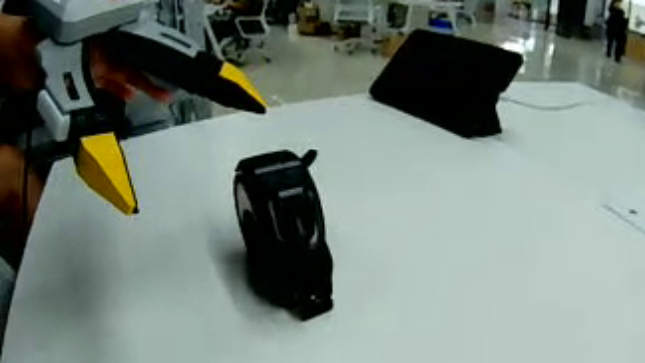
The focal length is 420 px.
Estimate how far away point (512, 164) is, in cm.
47.7
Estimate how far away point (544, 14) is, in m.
4.72
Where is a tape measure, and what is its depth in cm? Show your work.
Position in the image: (285, 234)
Endpoints: (270, 152), (295, 315)
Size in the image = √((295 - 270)² + (315 - 152)²) = 165 px
True size ≈ 10.8 cm
Depth = focal length × true size / size in the image = 420 × 10.8 / 165 = 27.5 cm
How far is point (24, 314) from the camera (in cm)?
26.2
